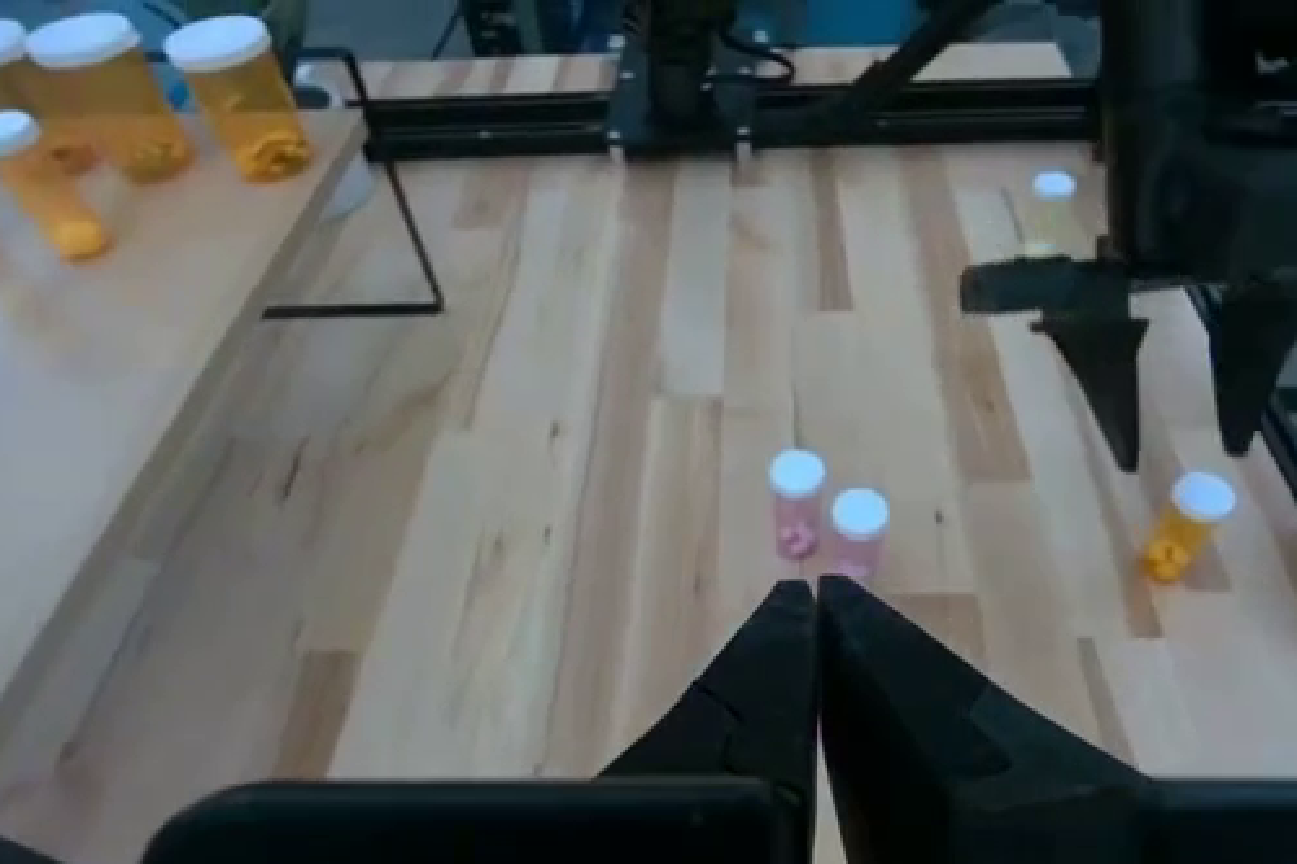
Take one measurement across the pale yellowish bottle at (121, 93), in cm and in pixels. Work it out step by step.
True size ≈ 4.5 cm
Opposite edges: (73, 118), (155, 77)
Size in the image = √((155 − 73)² + (118 − 77)²) = 92 px
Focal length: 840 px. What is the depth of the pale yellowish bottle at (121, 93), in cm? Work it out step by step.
Distance = focal length × true size ÷ size in the image = 840 × 4.5 ÷ 92 = 41.1 cm
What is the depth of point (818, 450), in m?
0.496
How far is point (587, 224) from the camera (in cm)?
65.5
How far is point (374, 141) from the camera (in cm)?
72.5
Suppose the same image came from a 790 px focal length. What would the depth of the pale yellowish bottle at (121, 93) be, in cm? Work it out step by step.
Distance = focal length × true size ÷ size in the image = 790 × 4.5 ÷ 92 = 38.6 cm
